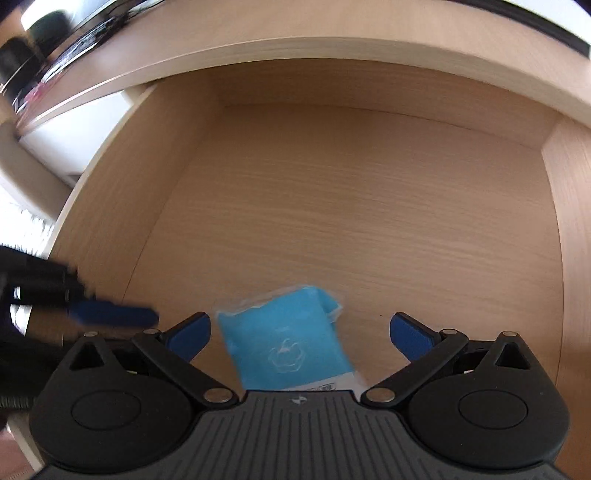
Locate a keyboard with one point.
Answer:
[86,42]

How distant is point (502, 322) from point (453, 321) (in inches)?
1.65

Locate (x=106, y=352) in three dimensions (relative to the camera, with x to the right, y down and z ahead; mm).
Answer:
(-59, 30, 64)

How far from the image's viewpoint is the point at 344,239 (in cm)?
20.6

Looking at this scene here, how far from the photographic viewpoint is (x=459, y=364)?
0.243 feet

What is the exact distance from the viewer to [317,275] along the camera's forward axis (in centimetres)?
19.8

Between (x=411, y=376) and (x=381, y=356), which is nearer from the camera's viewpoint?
(x=411, y=376)

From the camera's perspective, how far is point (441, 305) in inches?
6.78

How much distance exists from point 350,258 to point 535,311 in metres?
0.156

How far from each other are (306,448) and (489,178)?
9.96 inches

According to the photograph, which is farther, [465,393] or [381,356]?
[381,356]

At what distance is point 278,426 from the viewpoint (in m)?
0.048

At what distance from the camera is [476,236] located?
18.5 centimetres

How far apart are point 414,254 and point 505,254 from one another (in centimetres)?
7.8

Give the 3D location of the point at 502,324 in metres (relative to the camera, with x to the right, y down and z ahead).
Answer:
(0.145, 0.052, 0.155)

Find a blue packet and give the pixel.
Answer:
(288, 347)

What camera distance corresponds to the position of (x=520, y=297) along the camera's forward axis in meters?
0.158

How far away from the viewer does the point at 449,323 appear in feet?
0.546

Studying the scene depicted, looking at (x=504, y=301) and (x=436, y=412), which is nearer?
(x=436, y=412)
